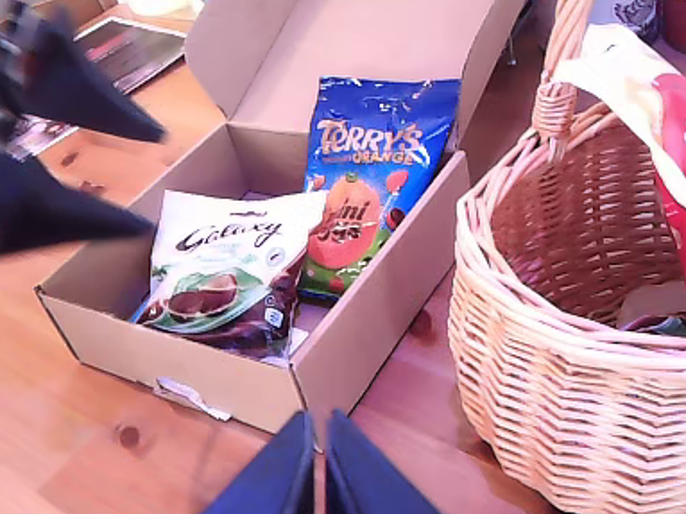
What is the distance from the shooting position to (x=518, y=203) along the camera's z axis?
1.319ft

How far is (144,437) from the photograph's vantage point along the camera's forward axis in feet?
1.547

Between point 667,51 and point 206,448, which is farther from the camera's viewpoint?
point 667,51

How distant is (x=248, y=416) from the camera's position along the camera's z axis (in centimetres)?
44.8

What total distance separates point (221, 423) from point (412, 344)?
122 millimetres

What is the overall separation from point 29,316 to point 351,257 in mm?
251

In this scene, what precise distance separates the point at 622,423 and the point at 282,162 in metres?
0.357

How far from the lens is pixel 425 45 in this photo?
0.567 metres

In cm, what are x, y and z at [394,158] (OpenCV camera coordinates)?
(3.3, -6.3, 52.1)

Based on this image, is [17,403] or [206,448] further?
[17,403]

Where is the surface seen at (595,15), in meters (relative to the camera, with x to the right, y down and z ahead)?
(0.202, -0.194, 0.665)

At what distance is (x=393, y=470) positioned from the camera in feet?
0.356

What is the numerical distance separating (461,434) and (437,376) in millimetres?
42

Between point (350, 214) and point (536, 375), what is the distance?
222mm

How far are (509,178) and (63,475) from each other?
0.300 metres

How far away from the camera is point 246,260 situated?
51.5 centimetres

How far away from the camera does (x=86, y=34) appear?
1.000 metres

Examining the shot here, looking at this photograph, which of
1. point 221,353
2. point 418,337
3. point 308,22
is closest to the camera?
point 221,353

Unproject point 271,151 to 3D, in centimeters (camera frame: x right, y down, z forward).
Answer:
(-5.4, -7.9, 60.3)

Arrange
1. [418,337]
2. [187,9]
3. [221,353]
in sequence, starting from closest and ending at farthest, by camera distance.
[221,353], [418,337], [187,9]

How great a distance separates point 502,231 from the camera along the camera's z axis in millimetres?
399

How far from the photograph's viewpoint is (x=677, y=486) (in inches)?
12.84
